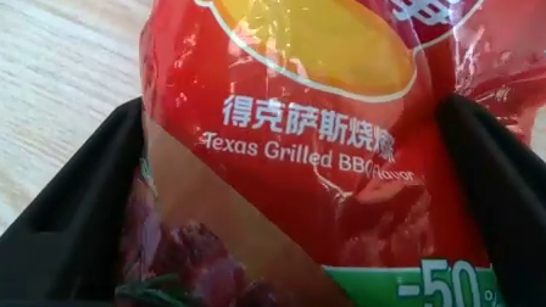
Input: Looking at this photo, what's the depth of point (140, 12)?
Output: Approximately 15.6 centimeters
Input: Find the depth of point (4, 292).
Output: Approximately 6.6 centimeters
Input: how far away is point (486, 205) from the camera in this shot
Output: Approximately 9.3 centimeters
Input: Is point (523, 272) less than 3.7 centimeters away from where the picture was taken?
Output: Nope
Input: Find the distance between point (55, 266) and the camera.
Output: Approximately 7.1 centimeters
